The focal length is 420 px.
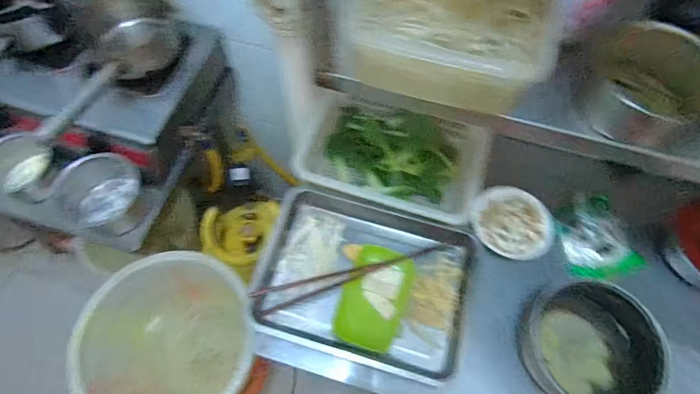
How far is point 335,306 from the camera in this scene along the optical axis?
769 millimetres

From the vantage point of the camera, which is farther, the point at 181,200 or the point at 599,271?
the point at 181,200

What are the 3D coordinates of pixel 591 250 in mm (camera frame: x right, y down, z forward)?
(466, 104, 811)

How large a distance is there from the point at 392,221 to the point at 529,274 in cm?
27.6

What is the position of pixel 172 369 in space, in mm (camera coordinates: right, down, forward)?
(-404, 393, 958)

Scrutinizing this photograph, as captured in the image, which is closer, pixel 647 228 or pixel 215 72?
pixel 647 228

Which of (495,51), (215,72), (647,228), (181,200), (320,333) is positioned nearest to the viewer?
(495,51)

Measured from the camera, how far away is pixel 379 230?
84.1cm

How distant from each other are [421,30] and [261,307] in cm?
52.6

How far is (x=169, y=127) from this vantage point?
2.808ft

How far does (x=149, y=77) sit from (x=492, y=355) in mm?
857

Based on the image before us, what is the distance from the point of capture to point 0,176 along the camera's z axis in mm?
845

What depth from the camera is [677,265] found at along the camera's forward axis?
78.4 cm

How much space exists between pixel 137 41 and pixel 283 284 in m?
0.571

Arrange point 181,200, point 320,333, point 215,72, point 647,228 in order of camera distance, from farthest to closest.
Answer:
point 181,200
point 215,72
point 647,228
point 320,333

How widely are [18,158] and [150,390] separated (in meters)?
0.561

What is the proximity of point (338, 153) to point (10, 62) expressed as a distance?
0.695 m

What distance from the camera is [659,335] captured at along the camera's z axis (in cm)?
66.9

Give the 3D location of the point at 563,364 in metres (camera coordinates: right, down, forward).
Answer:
(0.364, 0.286, 0.718)

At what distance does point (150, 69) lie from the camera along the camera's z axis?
848 millimetres

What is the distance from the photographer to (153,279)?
92.0 cm

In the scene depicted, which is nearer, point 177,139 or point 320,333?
point 320,333

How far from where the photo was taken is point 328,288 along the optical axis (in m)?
0.786
